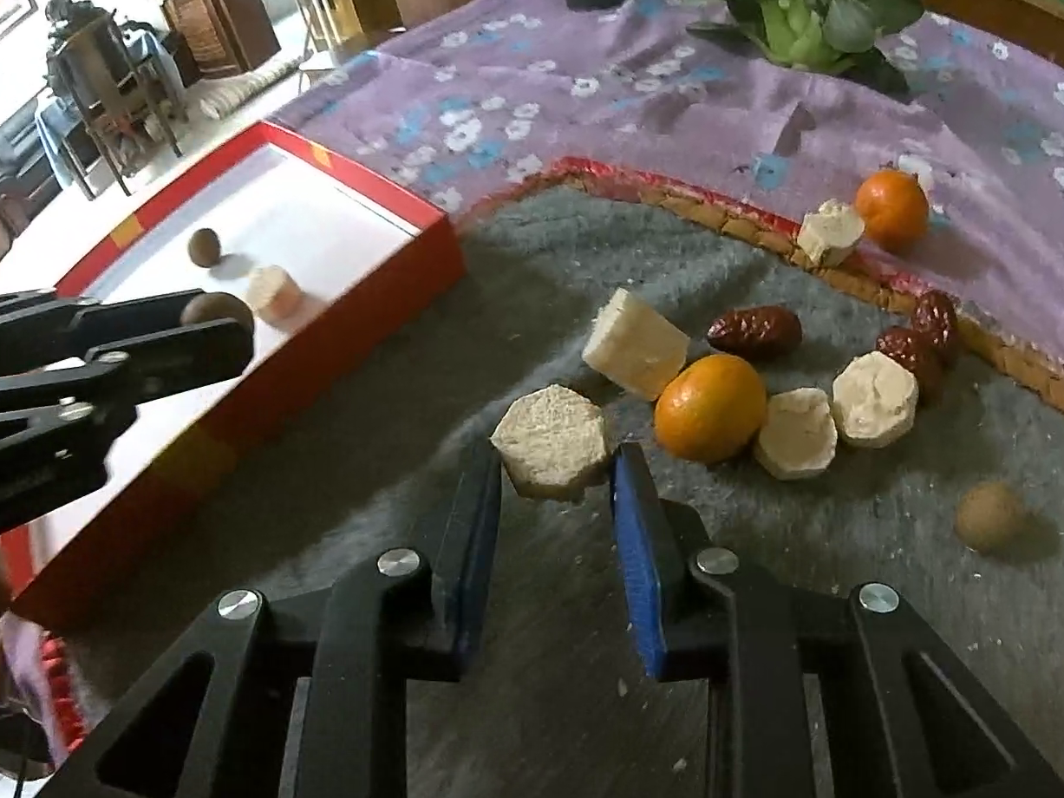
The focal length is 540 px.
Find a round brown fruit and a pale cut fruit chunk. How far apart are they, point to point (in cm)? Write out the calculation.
Round brown fruit: pixel (215, 305), depth ≈ 14.7 cm
Pale cut fruit chunk: pixel (634, 349), depth ≈ 15.6 cm
Offset across the image ≈ 13.2 cm
Depth offset = 15.6 − 14.7 = 0.9 cm
Total distance = √(offset across the image² + depth offset²) = √(13.2² + 0.9²) = 13.2 cm
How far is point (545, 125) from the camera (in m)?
0.298
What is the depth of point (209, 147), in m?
2.303
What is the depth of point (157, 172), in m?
2.305
